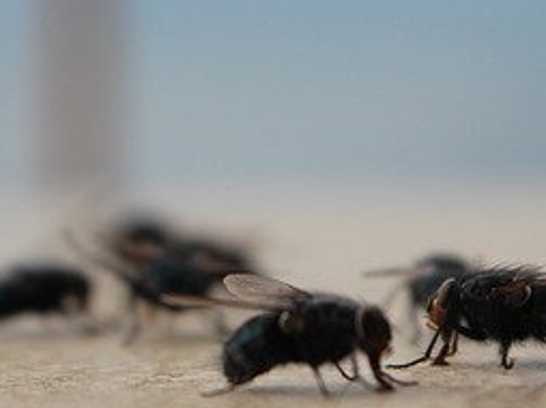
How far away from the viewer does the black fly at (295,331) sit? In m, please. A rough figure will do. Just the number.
0.13
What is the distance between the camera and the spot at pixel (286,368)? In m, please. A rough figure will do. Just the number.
0.13
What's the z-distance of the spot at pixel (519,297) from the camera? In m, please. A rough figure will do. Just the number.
0.14
